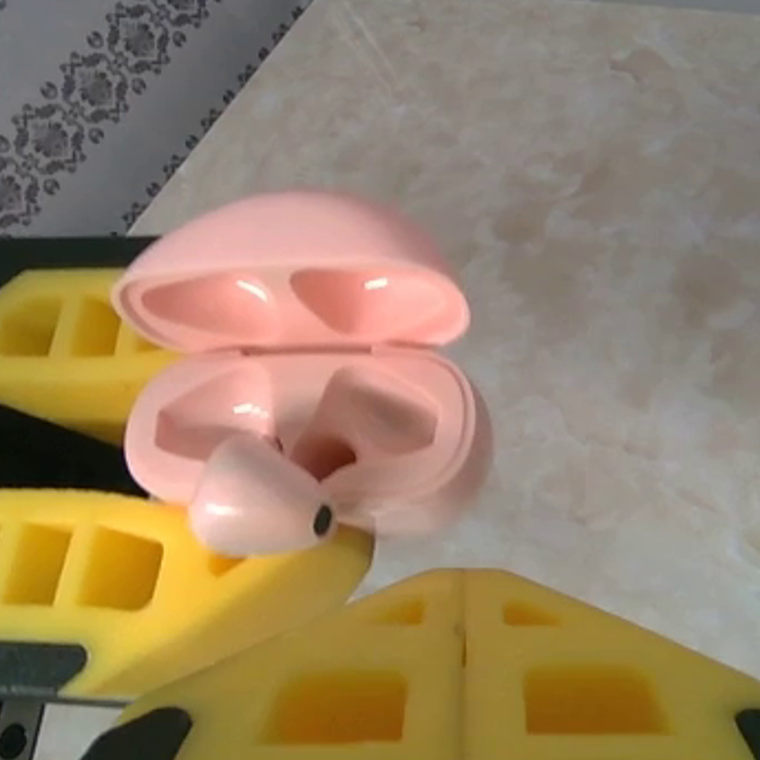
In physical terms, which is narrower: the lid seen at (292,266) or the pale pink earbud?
The pale pink earbud.

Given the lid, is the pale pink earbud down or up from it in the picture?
Down.

